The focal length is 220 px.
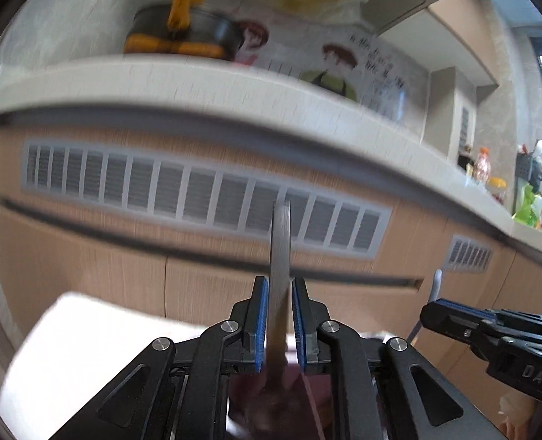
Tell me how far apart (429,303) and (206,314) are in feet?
0.904

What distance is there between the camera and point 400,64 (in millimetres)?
750

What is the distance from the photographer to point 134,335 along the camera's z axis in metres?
0.224

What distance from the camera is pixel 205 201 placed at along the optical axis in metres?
0.248

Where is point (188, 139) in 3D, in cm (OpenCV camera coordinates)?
(-9.3, -9.0, 22.6)

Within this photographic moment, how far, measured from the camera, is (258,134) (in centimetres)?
23.7

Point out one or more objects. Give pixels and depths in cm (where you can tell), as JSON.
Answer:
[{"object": "maroon utensil holder", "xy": [240, 396]}, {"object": "metal spoon", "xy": [279, 247], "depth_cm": 12.9}]

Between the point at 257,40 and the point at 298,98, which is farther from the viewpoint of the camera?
the point at 257,40

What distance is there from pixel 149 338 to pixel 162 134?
254mm

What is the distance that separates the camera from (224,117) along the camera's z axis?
0.694 ft

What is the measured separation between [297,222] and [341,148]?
0.103 meters

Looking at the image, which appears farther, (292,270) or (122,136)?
(292,270)

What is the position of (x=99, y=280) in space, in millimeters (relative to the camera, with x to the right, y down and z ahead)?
(-254, 88, 250)

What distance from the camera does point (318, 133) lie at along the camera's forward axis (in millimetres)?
224

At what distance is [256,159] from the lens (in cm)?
24.5

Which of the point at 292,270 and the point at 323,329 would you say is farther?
the point at 292,270

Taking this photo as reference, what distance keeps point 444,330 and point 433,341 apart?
1.861 feet

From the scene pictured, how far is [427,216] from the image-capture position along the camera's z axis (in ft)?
1.010
